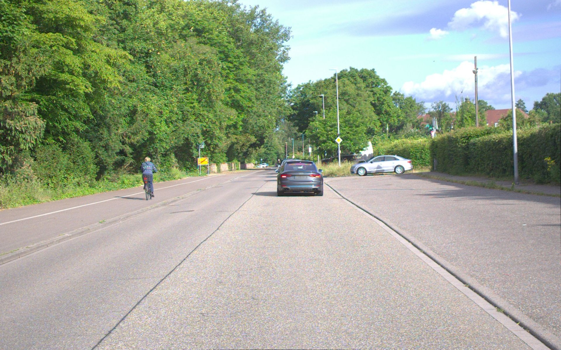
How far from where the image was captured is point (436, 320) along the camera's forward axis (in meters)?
9.32

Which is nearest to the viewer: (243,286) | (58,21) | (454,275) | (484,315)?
(484,315)

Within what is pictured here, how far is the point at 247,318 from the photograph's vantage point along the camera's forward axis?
30.3ft

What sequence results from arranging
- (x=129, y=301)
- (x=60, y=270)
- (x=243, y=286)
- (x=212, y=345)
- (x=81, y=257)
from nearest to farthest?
1. (x=212, y=345)
2. (x=129, y=301)
3. (x=243, y=286)
4. (x=60, y=270)
5. (x=81, y=257)

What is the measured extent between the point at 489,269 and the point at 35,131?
24.8 meters

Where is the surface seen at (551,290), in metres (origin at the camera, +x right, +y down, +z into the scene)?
(3.02, 1.31, 11.07)

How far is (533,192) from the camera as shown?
3206 centimetres

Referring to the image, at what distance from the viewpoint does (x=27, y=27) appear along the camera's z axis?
31717mm

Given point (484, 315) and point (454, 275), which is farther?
point (454, 275)

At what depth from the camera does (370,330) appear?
28.4 feet

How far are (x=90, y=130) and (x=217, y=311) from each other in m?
42.1

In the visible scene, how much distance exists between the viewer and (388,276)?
12.8 meters

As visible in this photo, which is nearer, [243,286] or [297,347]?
[297,347]

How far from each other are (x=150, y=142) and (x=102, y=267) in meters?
45.2

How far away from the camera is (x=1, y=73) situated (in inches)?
1266

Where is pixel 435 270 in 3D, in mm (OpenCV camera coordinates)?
(2117, 1325, 13481)

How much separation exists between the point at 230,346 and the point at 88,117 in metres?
38.4

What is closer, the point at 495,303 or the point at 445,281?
the point at 495,303

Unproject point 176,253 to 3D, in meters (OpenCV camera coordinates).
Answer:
(-1.63, 1.31, 16.01)

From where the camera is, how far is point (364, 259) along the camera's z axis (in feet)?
48.2

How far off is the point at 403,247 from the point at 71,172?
27.6m

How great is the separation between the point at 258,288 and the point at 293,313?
197cm

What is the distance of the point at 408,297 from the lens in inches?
427
